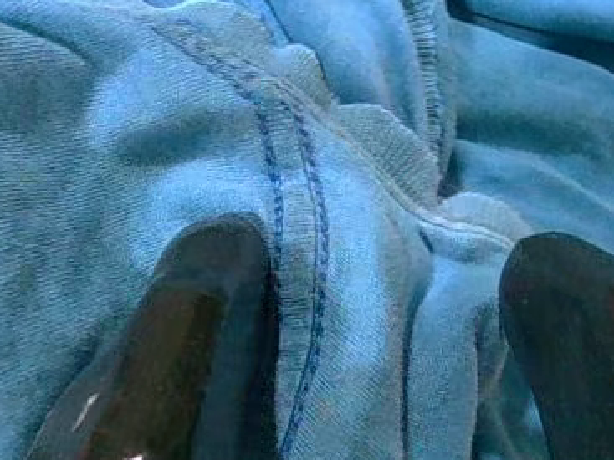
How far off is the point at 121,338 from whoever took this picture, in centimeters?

7.1

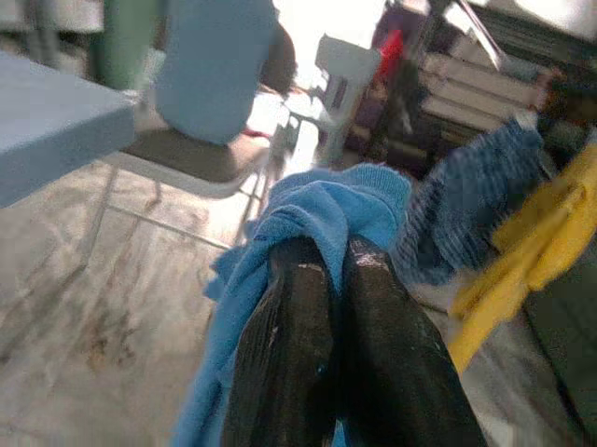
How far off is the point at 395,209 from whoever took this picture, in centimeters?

10.3

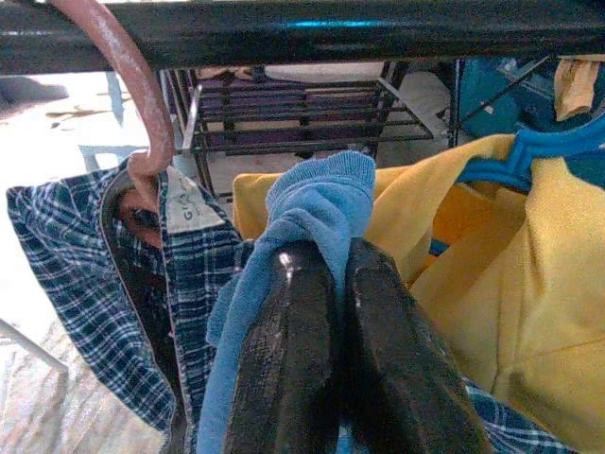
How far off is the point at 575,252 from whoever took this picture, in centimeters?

15.6

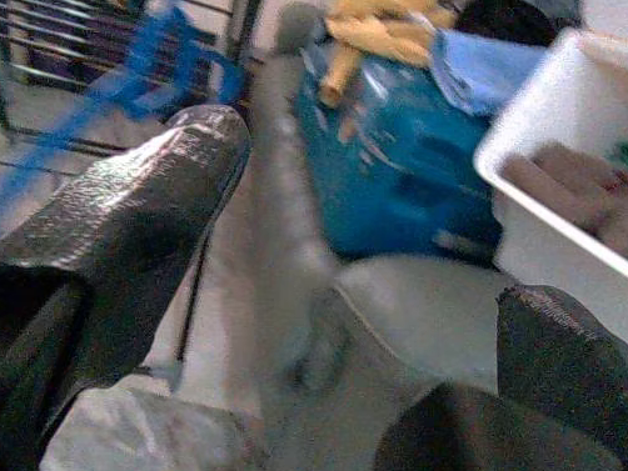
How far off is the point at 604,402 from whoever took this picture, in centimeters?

6.8

